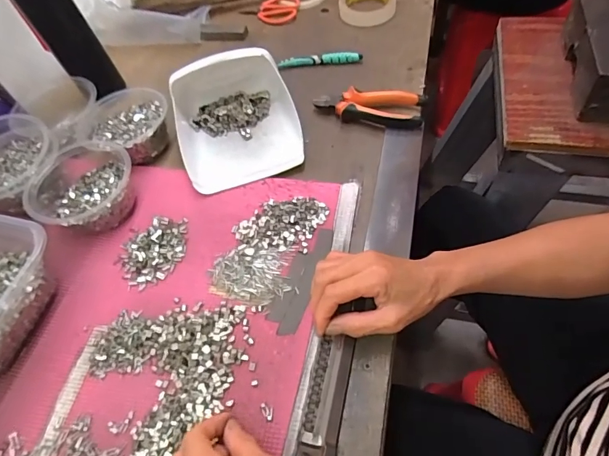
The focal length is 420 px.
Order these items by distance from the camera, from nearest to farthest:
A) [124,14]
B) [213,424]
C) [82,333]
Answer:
[213,424]
[82,333]
[124,14]

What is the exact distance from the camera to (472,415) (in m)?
0.567

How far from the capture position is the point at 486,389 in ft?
1.958

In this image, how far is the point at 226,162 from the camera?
1.805ft

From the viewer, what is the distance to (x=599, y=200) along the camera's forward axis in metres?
1.047

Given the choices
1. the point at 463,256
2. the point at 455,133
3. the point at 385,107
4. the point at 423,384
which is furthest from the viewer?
the point at 423,384

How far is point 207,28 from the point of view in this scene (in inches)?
27.80

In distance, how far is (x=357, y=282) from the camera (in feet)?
1.188

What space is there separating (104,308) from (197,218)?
134 millimetres

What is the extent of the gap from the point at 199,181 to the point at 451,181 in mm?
803

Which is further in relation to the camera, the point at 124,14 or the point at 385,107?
the point at 124,14

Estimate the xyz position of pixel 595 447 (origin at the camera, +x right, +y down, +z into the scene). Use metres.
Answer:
(0.262, 0.195, 0.373)

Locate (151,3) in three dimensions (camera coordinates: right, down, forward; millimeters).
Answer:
(-270, -403, 730)

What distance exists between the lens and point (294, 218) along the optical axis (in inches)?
18.60

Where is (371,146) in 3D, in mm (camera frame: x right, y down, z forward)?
(89, -109, 535)

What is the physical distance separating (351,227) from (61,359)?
1.060ft

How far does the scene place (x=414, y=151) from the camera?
20.06 inches

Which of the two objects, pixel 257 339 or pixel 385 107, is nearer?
pixel 257 339

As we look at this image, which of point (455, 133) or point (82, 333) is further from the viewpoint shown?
point (455, 133)

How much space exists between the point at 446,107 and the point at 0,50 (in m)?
1.211

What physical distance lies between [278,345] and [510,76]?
532 millimetres

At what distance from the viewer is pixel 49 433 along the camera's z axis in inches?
15.81

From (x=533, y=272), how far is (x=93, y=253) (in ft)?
1.556
